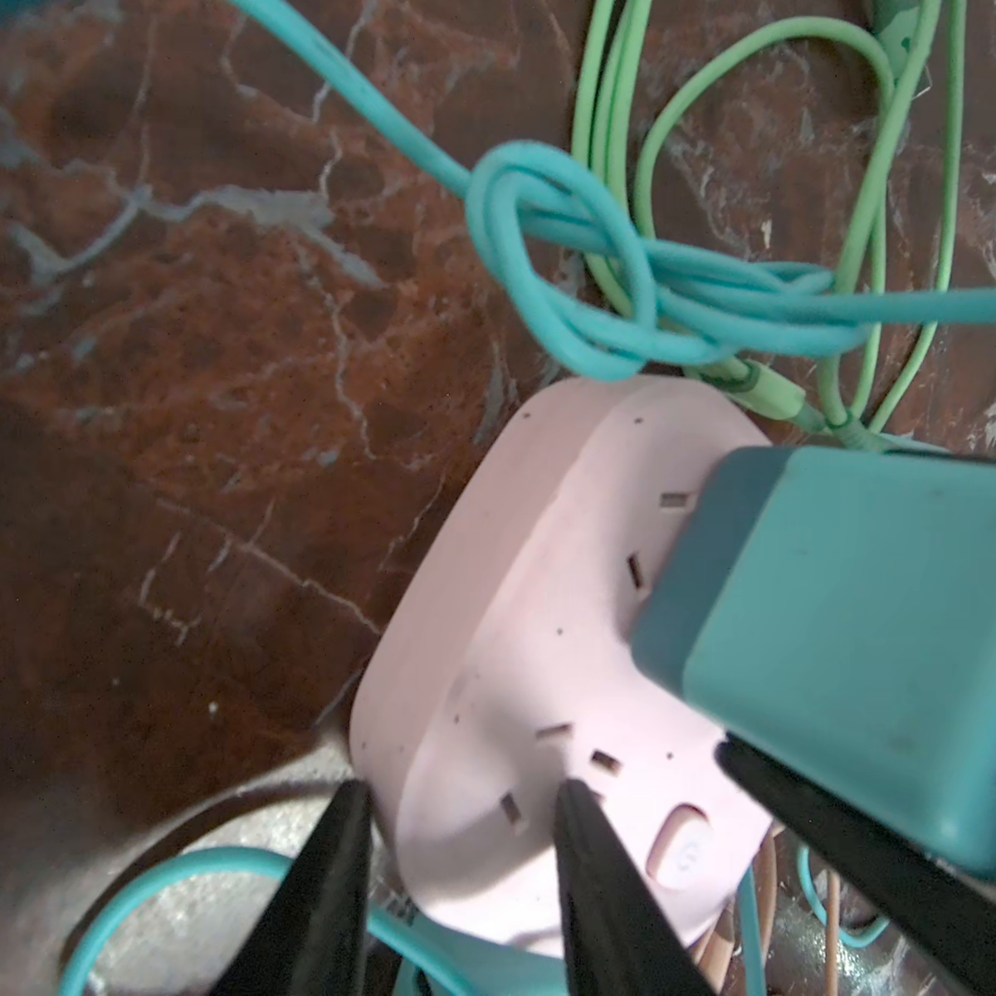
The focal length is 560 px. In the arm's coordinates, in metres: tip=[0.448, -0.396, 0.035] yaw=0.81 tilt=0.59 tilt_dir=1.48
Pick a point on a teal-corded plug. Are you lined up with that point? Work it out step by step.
Teal-corded plug: pixel (895, 610)
Spot straight below the gripper: (458, 818)
Offset right in the image ≈ 0.031 m
Offset up in the image ≈ 0.042 m
Image right, in the arm's axes = (cos(yaw), sin(yaw)) = (cos(0.81), sin(0.81)) = (0.689, 0.724)
Image up, in the arm's axes = (-sin(yaw), cos(yaw)) = (-0.724, 0.689)
Move = offset right × image right + offset up × image up = 0.031 × (0.689, 0.724) + 0.042 × (-0.724, 0.689) = (-0.009, 0.051) m
New position = tip + move = (0.448, -0.396) + (-0.009, 0.051) = (0.439, -0.345) m
Length of the move = √((-0.009)² + 0.051²) = 0.052 m
Lined up (within 0.02 m)? 0.052 ≥ 0.02, so no
